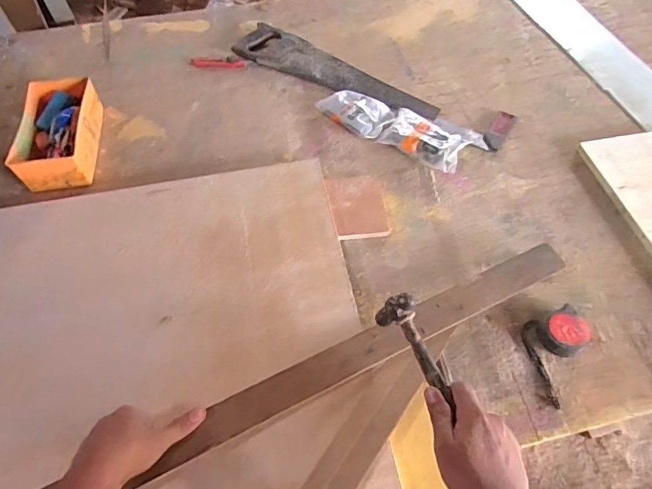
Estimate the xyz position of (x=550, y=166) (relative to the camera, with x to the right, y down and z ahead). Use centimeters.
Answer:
(45.6, -15.9, 92.1)

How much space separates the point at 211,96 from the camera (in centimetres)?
104.3

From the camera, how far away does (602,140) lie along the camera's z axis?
36.38 inches

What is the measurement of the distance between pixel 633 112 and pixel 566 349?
0.647 m

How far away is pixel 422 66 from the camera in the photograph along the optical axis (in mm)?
1108

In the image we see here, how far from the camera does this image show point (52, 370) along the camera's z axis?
0.649 meters

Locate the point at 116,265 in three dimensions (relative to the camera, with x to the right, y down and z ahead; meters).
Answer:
(-0.345, 0.034, 0.746)

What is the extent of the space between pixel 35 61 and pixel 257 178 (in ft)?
2.395

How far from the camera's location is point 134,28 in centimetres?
122.1

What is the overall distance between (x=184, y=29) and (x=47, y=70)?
0.356 meters

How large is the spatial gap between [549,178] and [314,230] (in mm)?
492

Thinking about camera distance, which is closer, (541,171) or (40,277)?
(40,277)

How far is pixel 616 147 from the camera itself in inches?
35.97

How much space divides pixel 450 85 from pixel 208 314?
76.6 cm

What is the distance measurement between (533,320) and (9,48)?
1.375m

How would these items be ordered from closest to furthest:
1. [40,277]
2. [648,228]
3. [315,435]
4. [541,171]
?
[315,435] < [40,277] < [648,228] < [541,171]

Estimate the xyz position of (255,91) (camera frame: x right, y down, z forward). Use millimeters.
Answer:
(-166, -358, 1062)

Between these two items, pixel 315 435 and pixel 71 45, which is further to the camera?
pixel 71 45

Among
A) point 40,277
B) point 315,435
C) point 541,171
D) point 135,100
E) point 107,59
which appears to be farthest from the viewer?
point 107,59

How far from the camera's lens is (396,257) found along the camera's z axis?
80.1 centimetres

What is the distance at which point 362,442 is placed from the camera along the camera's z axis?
584 mm

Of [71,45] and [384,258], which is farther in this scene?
[71,45]

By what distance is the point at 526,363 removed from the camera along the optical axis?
0.685 meters
